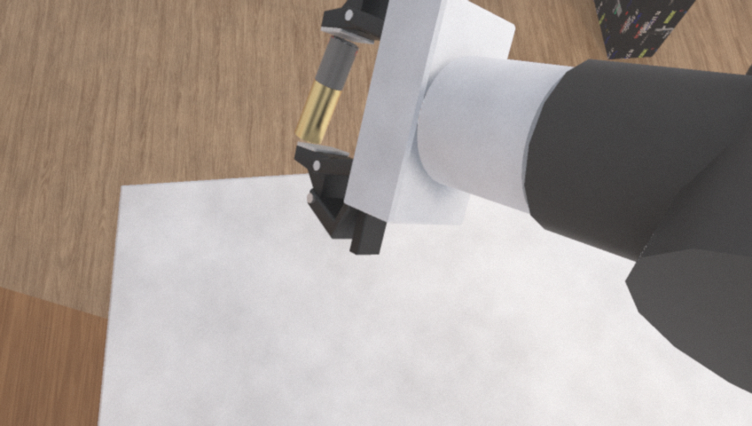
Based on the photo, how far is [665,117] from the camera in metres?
0.13

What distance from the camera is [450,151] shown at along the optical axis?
178 millimetres

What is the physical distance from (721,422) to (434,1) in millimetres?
264

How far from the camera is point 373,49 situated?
133.4 cm

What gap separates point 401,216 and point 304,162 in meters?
0.07

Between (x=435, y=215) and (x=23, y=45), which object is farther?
(x=23, y=45)

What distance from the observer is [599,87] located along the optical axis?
0.474 ft

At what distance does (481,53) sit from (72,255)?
1.20m

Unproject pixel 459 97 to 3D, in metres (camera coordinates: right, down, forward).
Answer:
(0.027, -0.037, 0.175)

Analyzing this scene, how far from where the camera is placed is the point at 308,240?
321 millimetres

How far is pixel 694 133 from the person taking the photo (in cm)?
12.4

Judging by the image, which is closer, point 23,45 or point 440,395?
point 440,395

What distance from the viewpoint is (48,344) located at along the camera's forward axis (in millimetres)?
678

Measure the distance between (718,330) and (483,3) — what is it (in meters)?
1.38

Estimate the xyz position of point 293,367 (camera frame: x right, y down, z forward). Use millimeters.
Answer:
(-45, 85, 297)

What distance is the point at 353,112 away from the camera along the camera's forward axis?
1.28 m

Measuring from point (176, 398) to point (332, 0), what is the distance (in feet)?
4.15

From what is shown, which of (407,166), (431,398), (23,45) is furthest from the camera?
(23,45)

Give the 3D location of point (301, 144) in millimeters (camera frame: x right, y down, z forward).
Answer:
(-35, -32, 256)

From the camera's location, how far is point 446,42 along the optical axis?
0.616 feet

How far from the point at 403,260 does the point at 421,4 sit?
0.16 meters

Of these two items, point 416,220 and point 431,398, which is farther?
point 431,398

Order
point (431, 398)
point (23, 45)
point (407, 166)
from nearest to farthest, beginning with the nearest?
point (407, 166) → point (431, 398) → point (23, 45)
